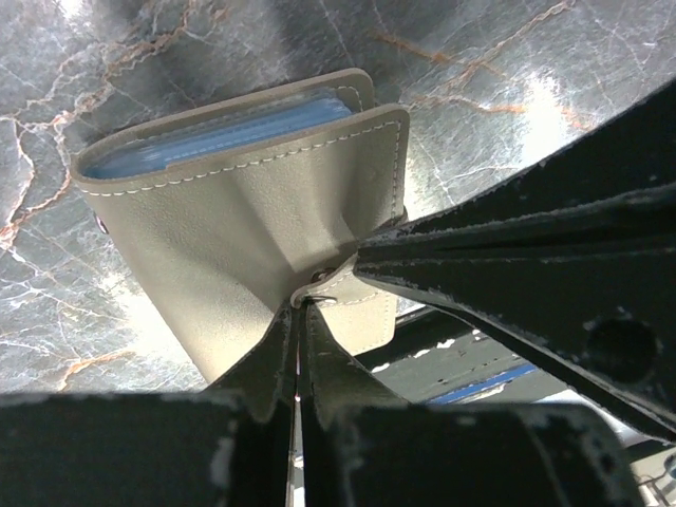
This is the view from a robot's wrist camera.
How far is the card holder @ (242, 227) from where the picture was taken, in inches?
4.8 inches
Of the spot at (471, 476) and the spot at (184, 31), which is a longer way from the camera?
the spot at (184, 31)
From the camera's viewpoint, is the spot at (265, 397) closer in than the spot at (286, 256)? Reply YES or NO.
YES
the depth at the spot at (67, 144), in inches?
4.1 inches
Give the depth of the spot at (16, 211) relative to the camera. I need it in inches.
4.4 inches
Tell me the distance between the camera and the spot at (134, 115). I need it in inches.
4.1 inches
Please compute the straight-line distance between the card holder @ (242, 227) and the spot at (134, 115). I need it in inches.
1.5 inches
